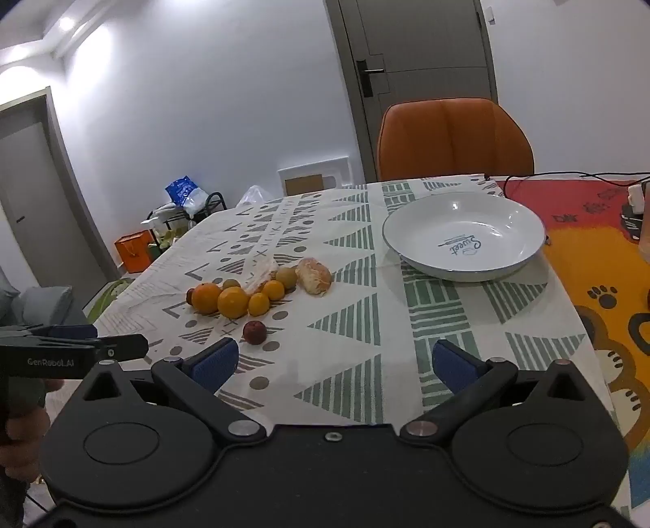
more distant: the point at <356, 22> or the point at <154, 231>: the point at <154, 231>
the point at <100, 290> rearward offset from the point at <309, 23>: 0.92 m
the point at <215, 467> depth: 0.04 m
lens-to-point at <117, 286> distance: 2.18 m
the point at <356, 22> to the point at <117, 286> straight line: 2.71 m
